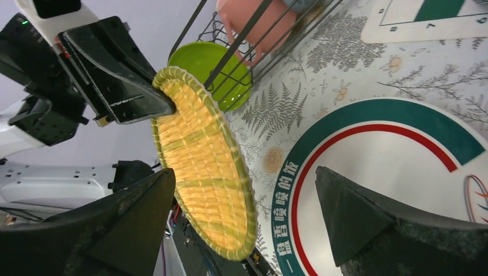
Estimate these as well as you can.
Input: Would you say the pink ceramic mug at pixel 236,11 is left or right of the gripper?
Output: left
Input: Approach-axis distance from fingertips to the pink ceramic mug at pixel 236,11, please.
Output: roughly 28.1 cm
